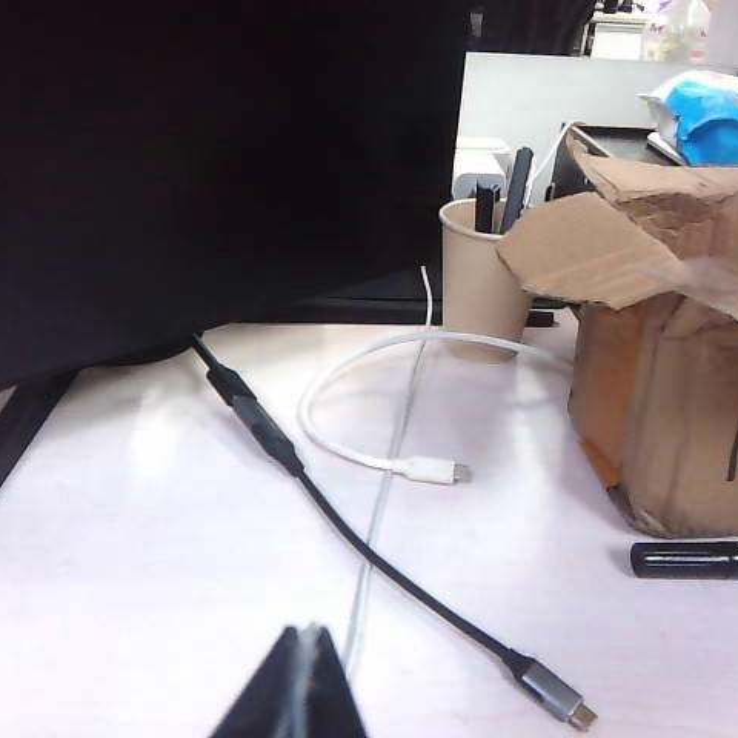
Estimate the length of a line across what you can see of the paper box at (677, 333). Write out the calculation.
Physical size ≈ 18.4 cm
Edges: (677, 168), (677, 535)
Size in the image = 535 - 168 = 367 px
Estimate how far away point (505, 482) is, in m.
0.358
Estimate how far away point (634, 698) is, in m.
0.256
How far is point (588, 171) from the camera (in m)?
0.367
